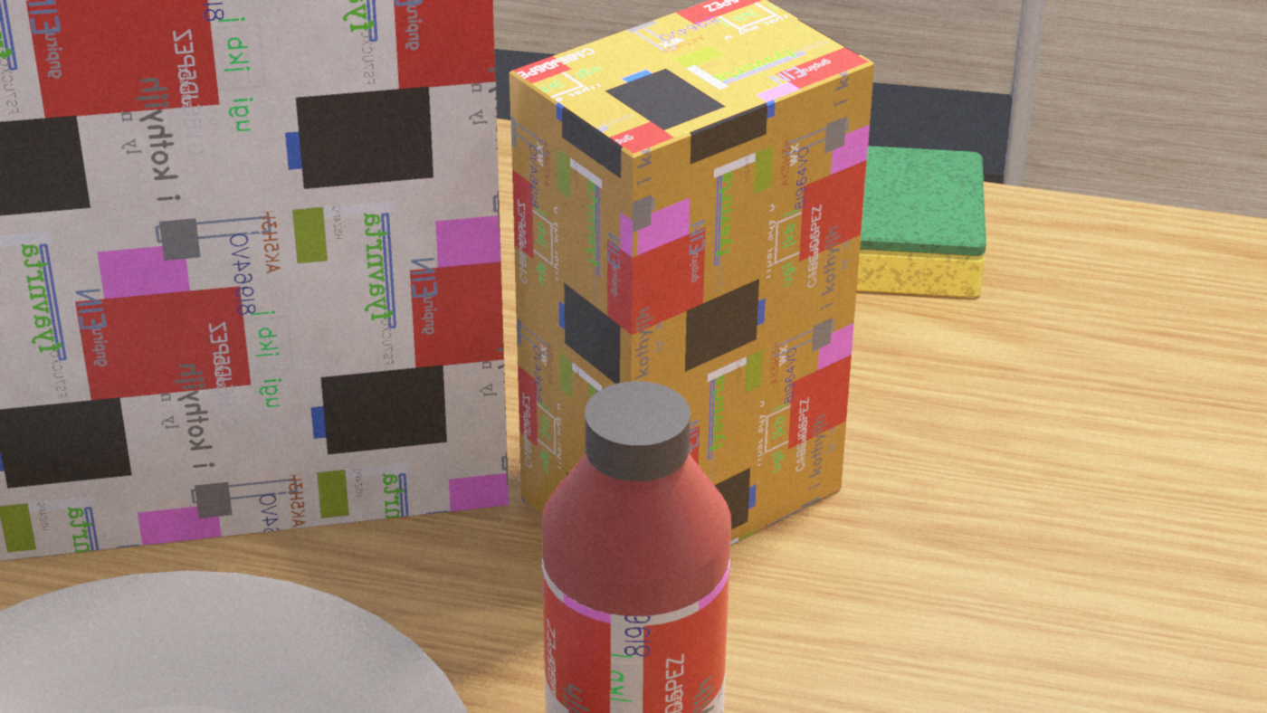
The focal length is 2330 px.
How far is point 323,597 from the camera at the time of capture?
2.481ft

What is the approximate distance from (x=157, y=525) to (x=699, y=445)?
192mm

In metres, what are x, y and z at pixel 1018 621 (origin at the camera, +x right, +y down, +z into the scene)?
(0.130, 0.089, 0.783)

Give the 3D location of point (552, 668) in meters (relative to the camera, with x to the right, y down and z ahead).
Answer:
(-0.024, 0.094, 0.703)

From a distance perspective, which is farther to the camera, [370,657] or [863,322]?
[863,322]

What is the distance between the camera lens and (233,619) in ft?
2.48

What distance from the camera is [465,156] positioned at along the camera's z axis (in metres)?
0.74

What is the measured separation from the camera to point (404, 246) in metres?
0.76

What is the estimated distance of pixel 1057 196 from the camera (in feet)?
3.28

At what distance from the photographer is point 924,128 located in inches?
102.64

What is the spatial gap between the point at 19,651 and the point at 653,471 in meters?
0.23

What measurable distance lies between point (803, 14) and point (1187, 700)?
2.17 metres

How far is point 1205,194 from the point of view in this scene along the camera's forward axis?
2531 mm

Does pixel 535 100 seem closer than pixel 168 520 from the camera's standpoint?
Yes

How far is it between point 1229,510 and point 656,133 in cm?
27.4

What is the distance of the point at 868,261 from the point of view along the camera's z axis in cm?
93.0

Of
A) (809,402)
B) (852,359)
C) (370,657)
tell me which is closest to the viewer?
(370,657)
